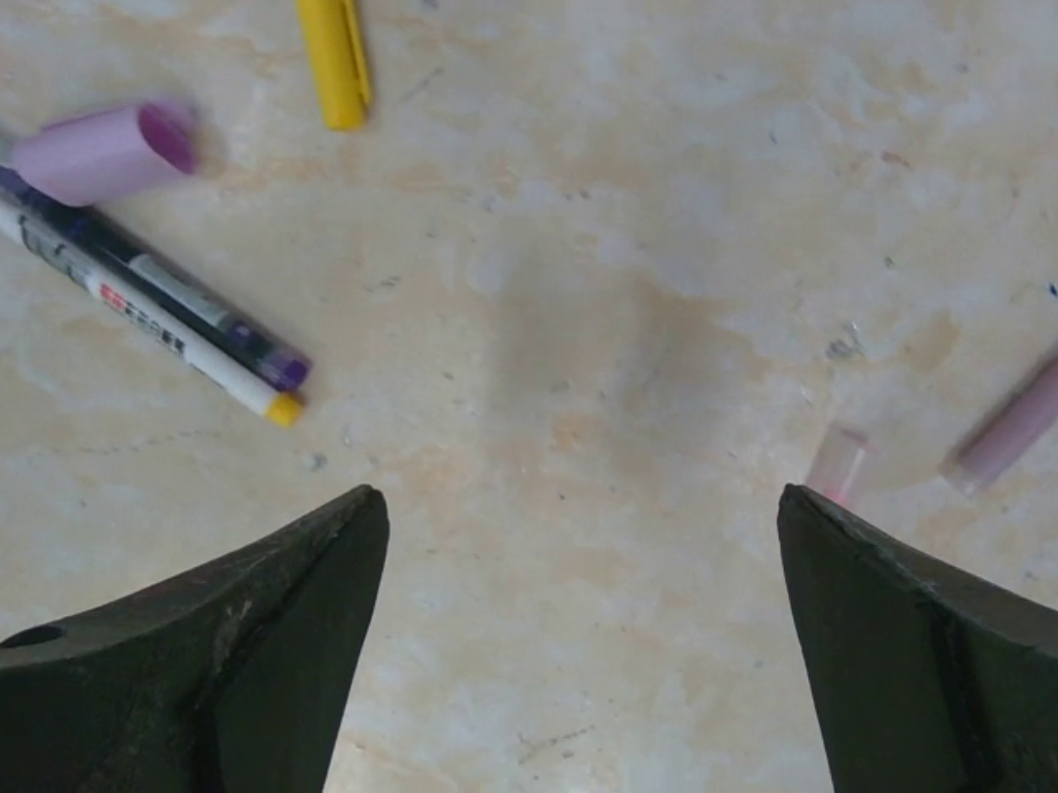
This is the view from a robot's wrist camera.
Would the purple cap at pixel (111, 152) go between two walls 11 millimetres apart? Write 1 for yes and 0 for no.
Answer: 0
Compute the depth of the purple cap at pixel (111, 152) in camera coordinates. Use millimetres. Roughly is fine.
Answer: 190 millimetres
